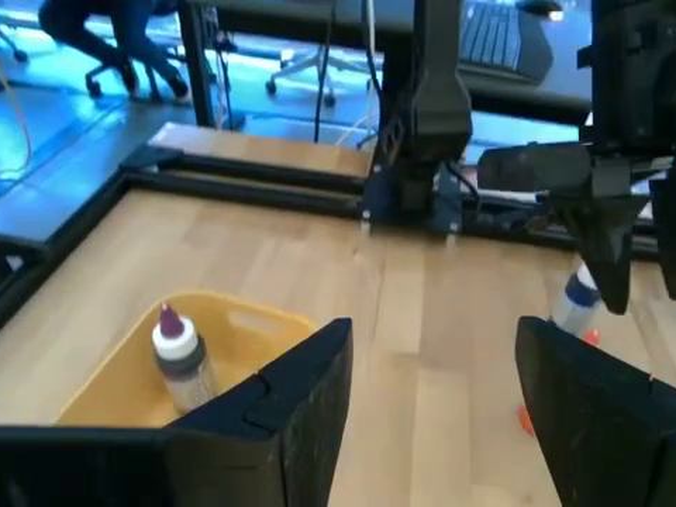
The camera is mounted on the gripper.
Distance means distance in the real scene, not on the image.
Distance from the spot at (413, 451) to the spot at (264, 75)? Round it. Answer: 118 in.
Distance from the spot at (252, 414) to the spot at (454, 206)? Round it. Answer: 21 in.
Distance from the spot at (441, 175) to the spot at (465, 434)? Round it. Answer: 14 in.
how about the spot at (413, 451), is it farther than 20 in from the camera Answer: Nope.
What's the camera's distance to the spot at (454, 206)? Round it. Answer: 22 in.
how much deeper in the frame is the spot at (441, 175) than the spot at (252, 414)
Round it. Answer: 21 in.
Is the spot at (310, 86) in front of the spot at (465, 434), as seen from the camera? Answer: Nope.
